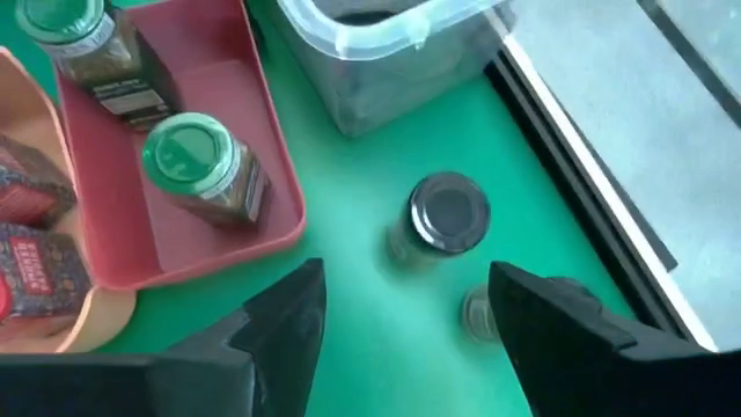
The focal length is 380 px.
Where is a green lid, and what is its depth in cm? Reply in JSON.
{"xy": [189, 150], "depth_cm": 18.9}
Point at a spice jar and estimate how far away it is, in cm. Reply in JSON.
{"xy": [441, 227], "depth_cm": 19.4}
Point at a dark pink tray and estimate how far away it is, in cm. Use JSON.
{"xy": [155, 247], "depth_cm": 27.9}
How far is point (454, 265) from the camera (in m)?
0.298
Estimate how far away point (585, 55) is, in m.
1.411
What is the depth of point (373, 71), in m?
0.226
